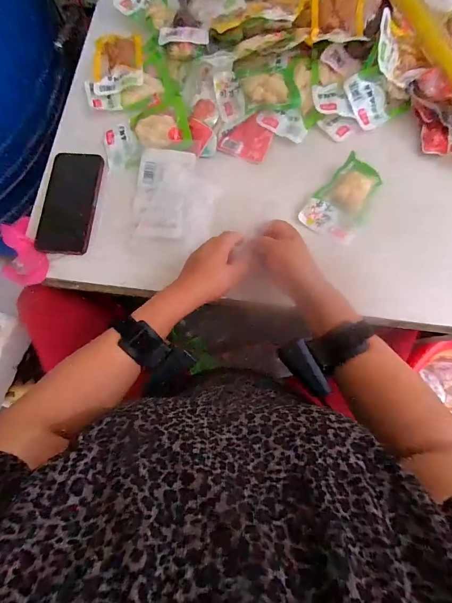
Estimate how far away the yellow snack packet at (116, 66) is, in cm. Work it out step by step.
Opposite edges: (115, 34), (115, 93)
Physical size parallel to the image plane ≈ 10.0 cm
Size in the image = 93 - 34 = 59 px
Focal length ≈ 310 px
Depth = focal length * physical size / size in the image = 310 * 10.0 / 59 = 52.5 cm
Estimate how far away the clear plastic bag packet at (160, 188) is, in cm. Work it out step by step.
Opposite edges: (170, 149), (154, 237)
Physical size parallel to the image plane ≈ 13.4 cm
Size in the image = sqrt((170 - 154)^2 + (237 - 149)^2) = 89 px
Depth = focal length * physical size / size in the image = 310 * 13.4 / 89 = 46.7 cm
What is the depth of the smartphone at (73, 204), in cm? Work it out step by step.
Opposite edges: (80, 153), (59, 254)
Physical size parallel to the image plane ≈ 15.4 cm
Size in the image = sqrt((80 - 59)^2 + (254 - 153)^2) = 103 px
Depth = focal length * physical size / size in the image = 310 * 15.4 / 103 = 46.3 cm
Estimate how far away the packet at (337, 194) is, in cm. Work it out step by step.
Opposite edges: (369, 165), (314, 232)
Physical size parallel to the image plane ≈ 12.5 cm
Size in the image = sqrt((369 - 314)^2 + (232 - 165)^2) = 87 px
Depth = focal length * physical size / size in the image = 310 * 12.5 / 87 = 44.5 cm
